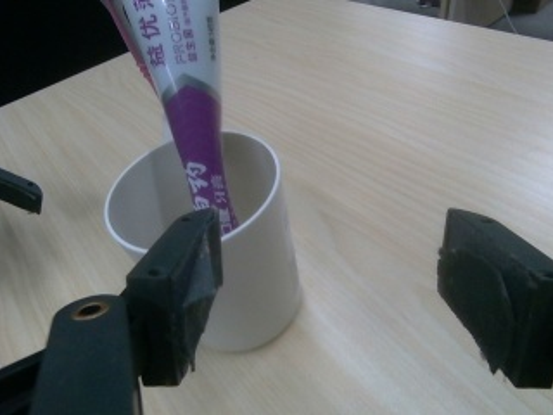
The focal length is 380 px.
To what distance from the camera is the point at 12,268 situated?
0.939 ft

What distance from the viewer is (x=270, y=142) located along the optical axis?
339 mm

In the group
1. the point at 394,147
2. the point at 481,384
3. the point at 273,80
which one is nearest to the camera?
the point at 481,384

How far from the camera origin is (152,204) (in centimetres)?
19.4

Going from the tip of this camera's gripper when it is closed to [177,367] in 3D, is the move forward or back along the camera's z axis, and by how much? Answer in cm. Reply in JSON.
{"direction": "back", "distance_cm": 4.0}

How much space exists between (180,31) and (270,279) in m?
0.11

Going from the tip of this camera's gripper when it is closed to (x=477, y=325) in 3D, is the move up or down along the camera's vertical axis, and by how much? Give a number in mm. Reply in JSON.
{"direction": "down", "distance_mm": 20}

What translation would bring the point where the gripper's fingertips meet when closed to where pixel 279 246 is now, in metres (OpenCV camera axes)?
(-0.014, 0.011, 0.057)

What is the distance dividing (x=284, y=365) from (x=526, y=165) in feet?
0.74

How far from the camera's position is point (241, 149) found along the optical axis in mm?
190

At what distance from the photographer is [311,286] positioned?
0.23 metres

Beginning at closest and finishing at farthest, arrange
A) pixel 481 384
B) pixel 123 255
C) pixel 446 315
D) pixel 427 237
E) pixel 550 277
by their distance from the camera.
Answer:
pixel 550 277 → pixel 481 384 → pixel 446 315 → pixel 427 237 → pixel 123 255

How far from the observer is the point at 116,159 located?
1.193ft

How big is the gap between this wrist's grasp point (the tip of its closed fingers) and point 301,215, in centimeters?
16.0

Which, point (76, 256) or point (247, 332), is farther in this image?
point (76, 256)

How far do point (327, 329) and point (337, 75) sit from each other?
292 millimetres

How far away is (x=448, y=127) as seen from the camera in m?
0.31

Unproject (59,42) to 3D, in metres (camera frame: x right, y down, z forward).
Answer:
(-0.332, -0.254, 0.591)

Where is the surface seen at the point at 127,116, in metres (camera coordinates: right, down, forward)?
(-0.163, -0.099, 0.419)

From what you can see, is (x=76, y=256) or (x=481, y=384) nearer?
(x=481, y=384)

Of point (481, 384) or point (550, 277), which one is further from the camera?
point (481, 384)

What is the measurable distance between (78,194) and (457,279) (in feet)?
1.08

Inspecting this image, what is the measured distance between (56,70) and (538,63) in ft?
2.16

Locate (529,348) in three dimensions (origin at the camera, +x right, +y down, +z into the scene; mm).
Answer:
(47, 26, 67)

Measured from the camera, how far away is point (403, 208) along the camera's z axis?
0.26m

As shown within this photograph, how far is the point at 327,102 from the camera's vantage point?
14.60 inches

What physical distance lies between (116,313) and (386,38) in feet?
1.55
